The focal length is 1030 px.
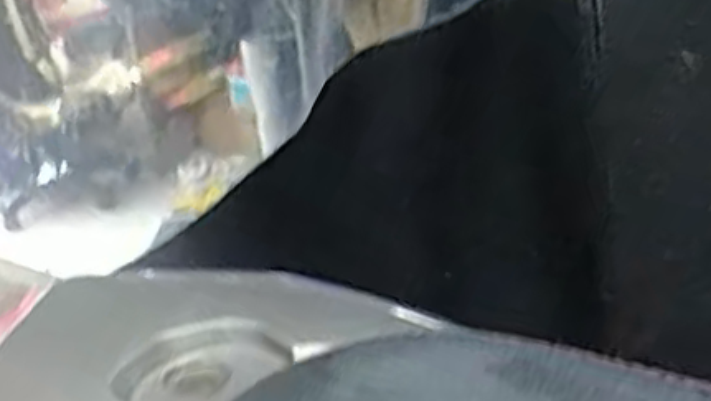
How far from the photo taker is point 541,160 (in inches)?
52.07

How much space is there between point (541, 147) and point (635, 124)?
0.381 ft

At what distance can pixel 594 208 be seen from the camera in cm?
132.3

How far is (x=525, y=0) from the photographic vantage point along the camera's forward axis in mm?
1326

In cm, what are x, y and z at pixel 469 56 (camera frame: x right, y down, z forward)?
(13.9, -17.5, 128.7)

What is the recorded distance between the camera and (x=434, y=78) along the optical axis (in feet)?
4.317

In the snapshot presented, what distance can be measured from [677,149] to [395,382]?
106.6cm

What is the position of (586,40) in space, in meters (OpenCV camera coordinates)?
(0.276, -0.190, 1.264)

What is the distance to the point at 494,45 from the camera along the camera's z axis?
1308 millimetres

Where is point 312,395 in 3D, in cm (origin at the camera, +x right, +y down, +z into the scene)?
(-1.3, 6.0, 31.4)

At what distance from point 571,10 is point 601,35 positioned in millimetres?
50

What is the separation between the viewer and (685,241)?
52.53 inches

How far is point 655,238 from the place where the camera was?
1.328 m

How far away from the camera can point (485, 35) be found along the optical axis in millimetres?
1312

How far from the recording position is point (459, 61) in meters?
1.302
